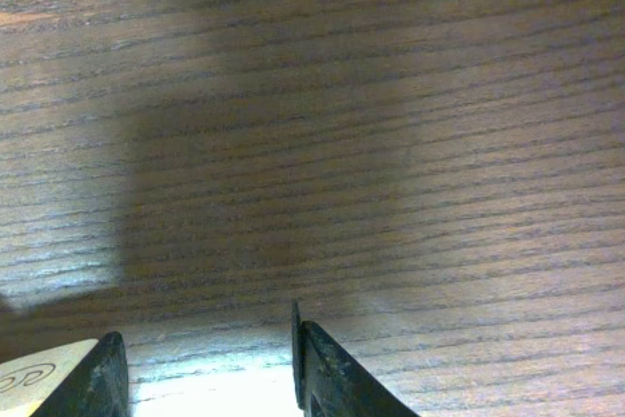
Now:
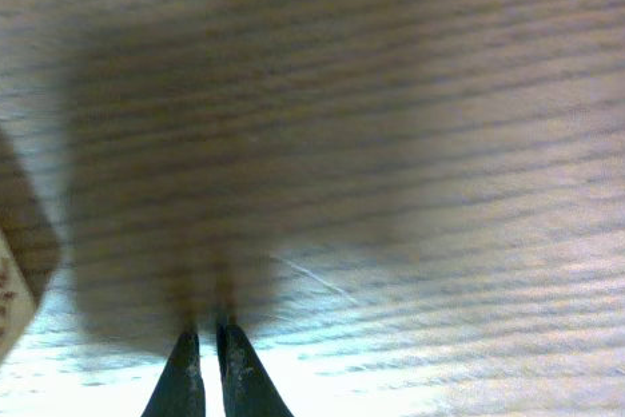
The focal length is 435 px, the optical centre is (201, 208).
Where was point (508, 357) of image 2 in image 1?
out of view
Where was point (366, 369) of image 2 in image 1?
out of view
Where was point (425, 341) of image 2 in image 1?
out of view
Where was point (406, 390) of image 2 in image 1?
out of view
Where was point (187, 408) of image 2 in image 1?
on the gripper
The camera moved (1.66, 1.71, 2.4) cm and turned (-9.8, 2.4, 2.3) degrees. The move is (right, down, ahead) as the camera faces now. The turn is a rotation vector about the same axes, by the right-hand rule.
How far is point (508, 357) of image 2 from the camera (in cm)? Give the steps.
Same point in image 1: out of view, so can't triangulate
Depth by eye ≈ 9.9 cm
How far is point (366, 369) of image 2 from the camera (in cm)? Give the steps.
Same point in image 1: out of view, so can't triangulate
Depth by eye ≈ 10.0 cm
